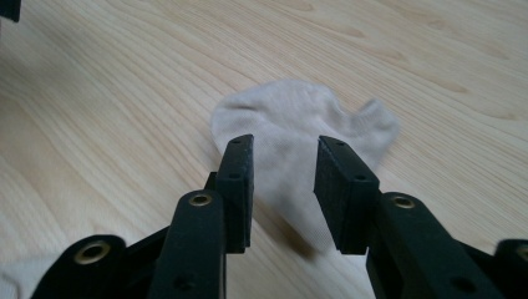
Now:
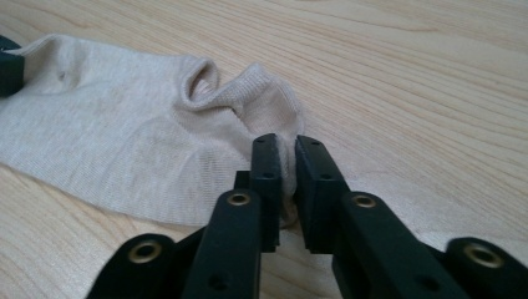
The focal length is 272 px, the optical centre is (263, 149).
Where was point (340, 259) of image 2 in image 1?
on the gripper
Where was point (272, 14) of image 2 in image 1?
[462, 125]
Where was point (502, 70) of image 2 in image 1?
out of view
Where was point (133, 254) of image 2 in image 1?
on the gripper
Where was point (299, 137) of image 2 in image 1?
on the gripper
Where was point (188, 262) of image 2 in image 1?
on the gripper
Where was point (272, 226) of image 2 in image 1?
on the gripper
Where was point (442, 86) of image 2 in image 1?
out of view
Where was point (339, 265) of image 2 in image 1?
on the gripper
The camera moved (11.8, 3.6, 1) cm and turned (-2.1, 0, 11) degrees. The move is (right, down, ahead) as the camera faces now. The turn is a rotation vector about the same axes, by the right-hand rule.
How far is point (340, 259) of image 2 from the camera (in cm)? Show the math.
In image 1: it moves with the camera, so can't triangulate
Depth by eye ≈ 7.0 cm
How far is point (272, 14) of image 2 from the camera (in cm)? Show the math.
In image 1: (462, 125)
Lens distortion: small
With the camera's turn undone = (462, 125) rotated by (2.1, 0, -11) degrees = (454, 77)
Parallax in x = 454 − 272 = 182 px
Pixels from centre = 454 − 263 = 191 px
Depth = (focal length × move right − pixels from centre × move ahead) / parallax = (272 × 11.8 − 191 × 1) / 182 = (3209.6 − 191) / 182 = 3018.6 / 182 = 16.6 cm
